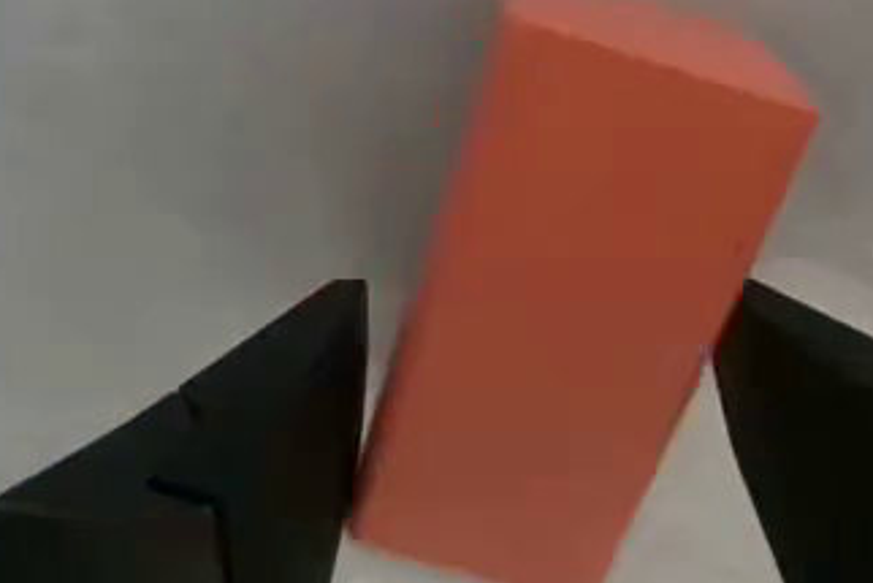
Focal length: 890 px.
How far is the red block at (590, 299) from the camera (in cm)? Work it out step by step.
Real span ≈ 2.9 cm
Edges: (426, 249), (716, 338)
Span in the image = sqrt((716 - 426)^2 + (338 - 249)^2) = 303 px
Depth = focal length * real span / span in the image = 890 * 2.9 / 303 = 8.5 cm
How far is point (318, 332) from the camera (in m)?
0.088
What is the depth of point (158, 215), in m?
0.118
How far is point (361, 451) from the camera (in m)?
0.093
